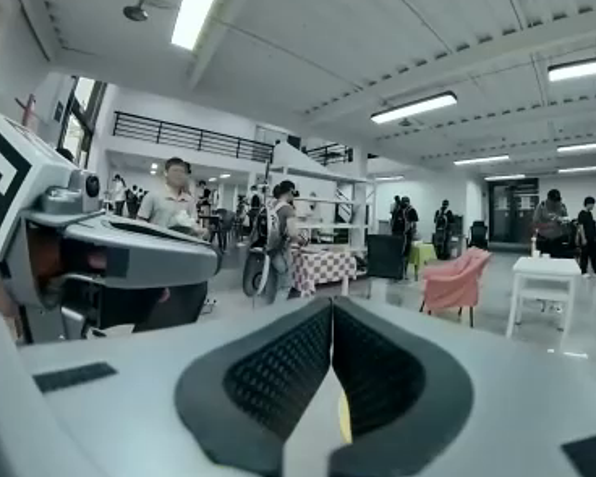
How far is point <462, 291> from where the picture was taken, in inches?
The depth of point <462, 291> is 87.3 in.
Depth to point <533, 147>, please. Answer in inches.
Seen from the camera, point <533, 147> lies at a depth of 137.8 in.
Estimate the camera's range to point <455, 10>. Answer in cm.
The distance between the lens and point <455, 10> is 112.9 cm.
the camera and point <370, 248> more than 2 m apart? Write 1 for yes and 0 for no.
1
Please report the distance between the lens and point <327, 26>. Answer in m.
The camera sees point <327, 26> at a depth of 1.652 m.
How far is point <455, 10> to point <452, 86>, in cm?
The estimated distance from point <452, 86> to point <455, 10> is 132.8 cm.
